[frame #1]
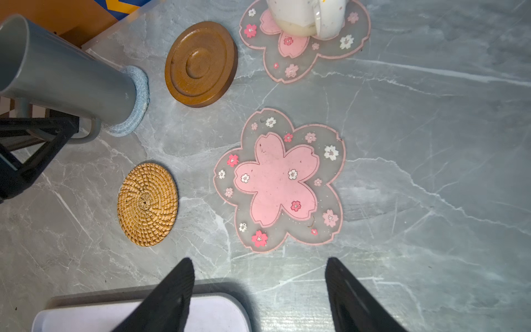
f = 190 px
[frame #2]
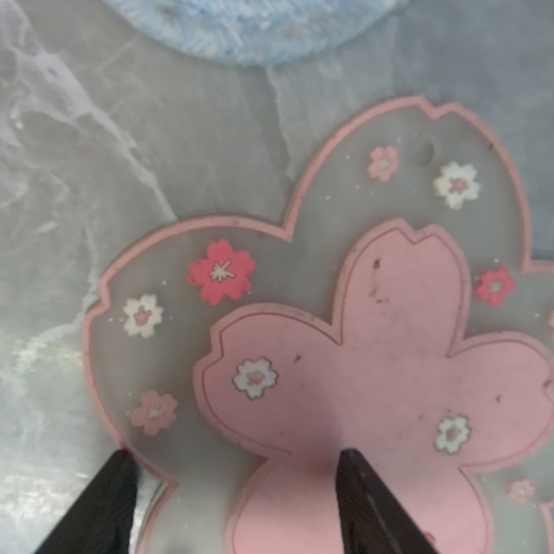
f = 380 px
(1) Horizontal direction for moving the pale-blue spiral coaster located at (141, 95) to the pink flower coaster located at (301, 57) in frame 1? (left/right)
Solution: right
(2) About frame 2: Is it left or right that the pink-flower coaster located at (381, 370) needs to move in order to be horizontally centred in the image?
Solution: left
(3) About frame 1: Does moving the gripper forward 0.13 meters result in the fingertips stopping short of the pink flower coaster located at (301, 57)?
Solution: Yes.
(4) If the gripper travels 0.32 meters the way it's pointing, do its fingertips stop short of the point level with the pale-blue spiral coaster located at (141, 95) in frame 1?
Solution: No.
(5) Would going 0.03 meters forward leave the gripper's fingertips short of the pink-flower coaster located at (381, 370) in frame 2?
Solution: No.
